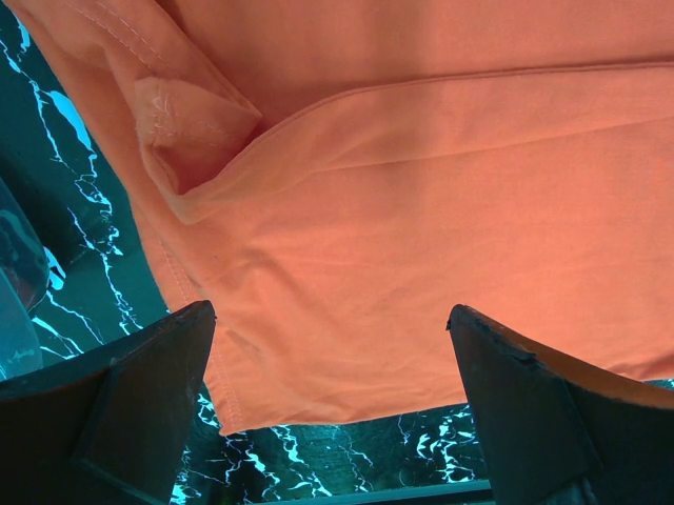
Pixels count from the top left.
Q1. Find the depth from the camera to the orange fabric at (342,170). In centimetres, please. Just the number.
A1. 19.4

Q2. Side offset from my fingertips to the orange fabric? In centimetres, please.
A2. 0.3 to the right

